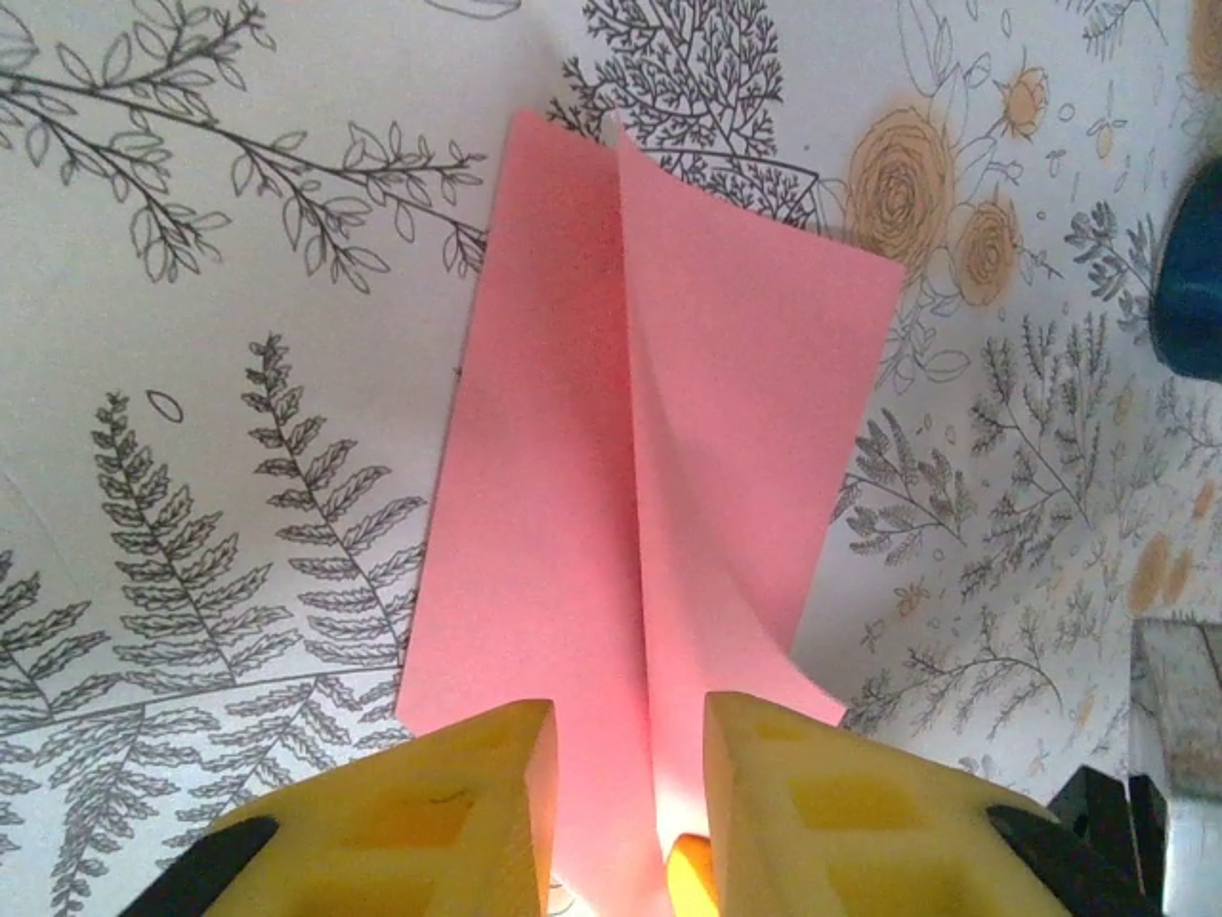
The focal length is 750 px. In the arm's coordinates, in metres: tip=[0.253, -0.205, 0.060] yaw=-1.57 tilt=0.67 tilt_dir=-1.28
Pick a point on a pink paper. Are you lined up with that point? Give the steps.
Pink paper: at (669, 371)
Spot straight below the gripper: (470, 604)
Gap right in the picture ≈ 0.043 m
Gap up in the picture ≈ 0.035 m
Picture right, in the arm's axes = (cos(yaw), sin(yaw)) = (cos(-1.57), sin(-1.57)) = (0.001, -1.000)
Picture up, in the arm's axes = (-sin(yaw), cos(yaw)) = (1.000, 0.001)
Move = gap right × picture right + gap up × picture up = 0.043 × (0.001, -1.000) + 0.035 × (1.000, 0.001) = (0.035, -0.043) m
New position = tip + move = (0.253, -0.205) + (0.035, -0.043) = (0.288, -0.248) m
Distance to move = √(0.035² + (-0.043)²) = 0.055 m
Lined up (within 0.02 m)? 0.055 ≥ 0.02, so no
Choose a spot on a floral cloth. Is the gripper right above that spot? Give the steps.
Floral cloth: at (249, 190)
Spot straight below the gripper: (470, 604)
Gap right in the picture ≈ -0.026 m
Gap up in the picture ≈ 0.067 m
Picture right, in the arm's axes = (cos(yaw), sin(yaw)) = (cos(-1.57), sin(-1.57)) = (0.001, -1.000)
Picture up, in the arm's axes = (-sin(yaw), cos(yaw)) = (1.000, 0.001)
Move = gap right × picture right + gap up × picture up = -0.026 × (0.001, -1.000) + 0.067 × (1.000, 0.001) = (0.067, 0.026) m
New position = tip + move = (0.253, -0.205) + (0.067, 0.026) = (0.320, -0.179) m
Distance to move = √(0.067² + 0.026²) = 0.072 m
Lined up (within 0.02 m)? 0.072 ≥ 0.02, so no
